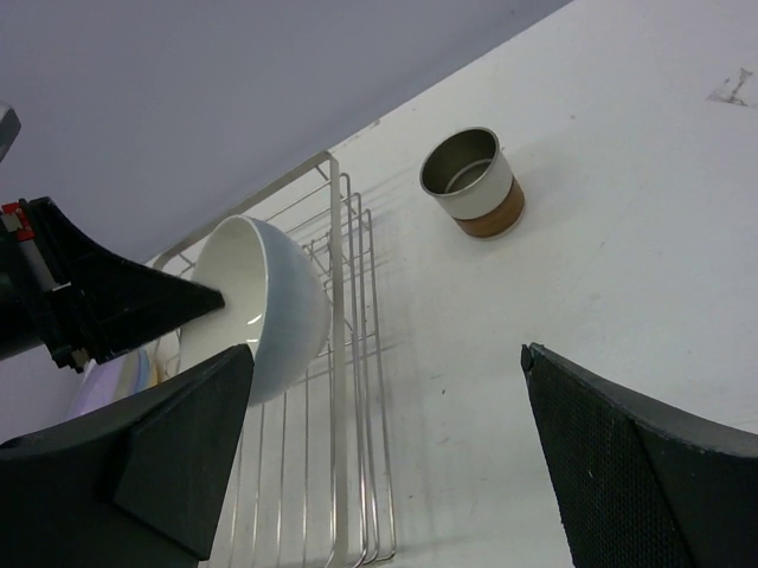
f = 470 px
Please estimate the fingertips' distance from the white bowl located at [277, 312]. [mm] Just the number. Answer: 104
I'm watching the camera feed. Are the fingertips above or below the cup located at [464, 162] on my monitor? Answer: below
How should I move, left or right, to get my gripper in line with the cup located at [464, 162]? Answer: right
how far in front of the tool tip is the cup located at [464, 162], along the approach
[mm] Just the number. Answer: 303
